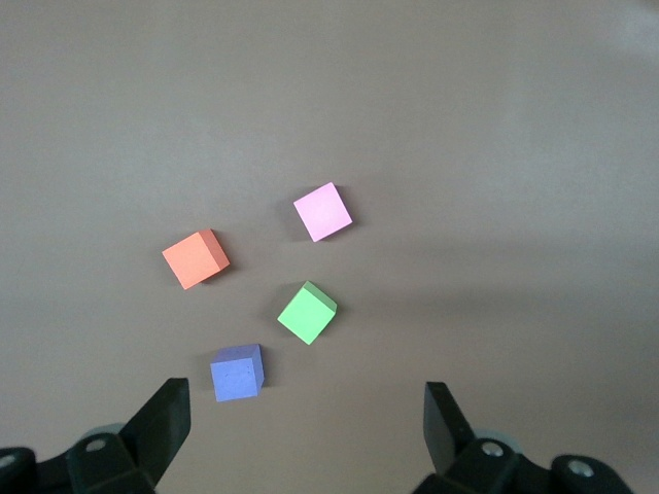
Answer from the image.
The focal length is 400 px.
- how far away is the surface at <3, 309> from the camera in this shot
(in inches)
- Approximately 24.6in
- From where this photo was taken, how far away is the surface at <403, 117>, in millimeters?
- Approximately 593mm
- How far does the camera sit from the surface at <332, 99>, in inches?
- Approximately 23.2in
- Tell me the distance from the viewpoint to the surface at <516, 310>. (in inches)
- Approximately 24.8in
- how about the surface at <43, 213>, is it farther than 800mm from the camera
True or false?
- False
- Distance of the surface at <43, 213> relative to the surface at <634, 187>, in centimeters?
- Approximately 90.8cm
